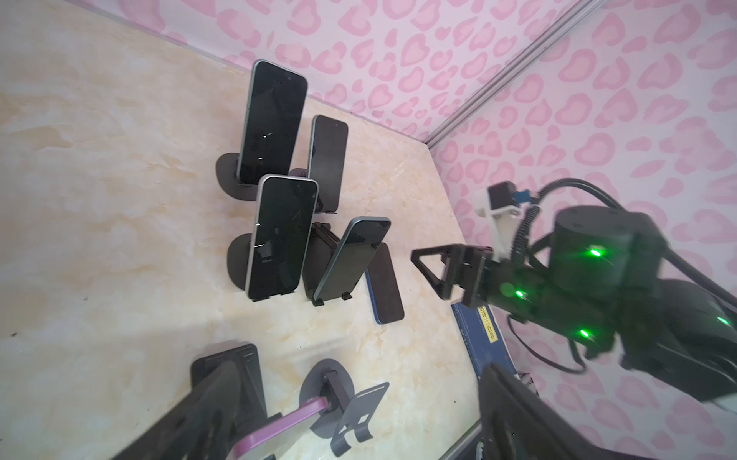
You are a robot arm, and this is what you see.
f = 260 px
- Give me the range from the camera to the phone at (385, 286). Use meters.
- ~0.492 m
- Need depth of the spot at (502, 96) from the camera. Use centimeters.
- ~76.2 cm
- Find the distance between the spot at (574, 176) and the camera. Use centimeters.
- ~64.0 cm
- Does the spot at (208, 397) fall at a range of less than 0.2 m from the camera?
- Yes
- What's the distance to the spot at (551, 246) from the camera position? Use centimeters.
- ~24.6 cm
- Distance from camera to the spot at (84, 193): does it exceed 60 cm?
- No
